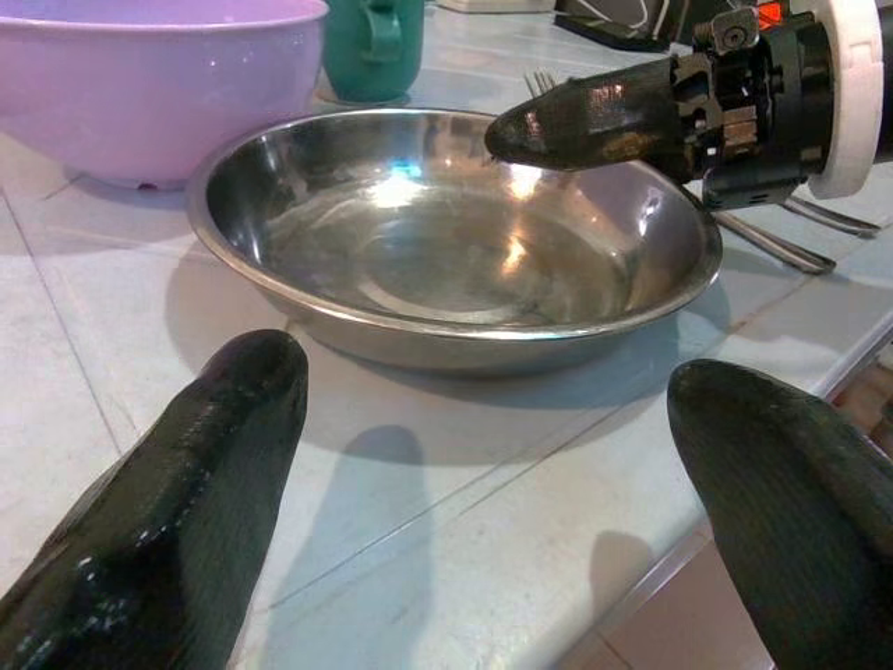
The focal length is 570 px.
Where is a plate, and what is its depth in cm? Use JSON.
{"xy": [461, 237], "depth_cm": 21.6}
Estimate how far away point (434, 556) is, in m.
0.116
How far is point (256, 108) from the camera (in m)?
0.203
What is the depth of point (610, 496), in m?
0.132
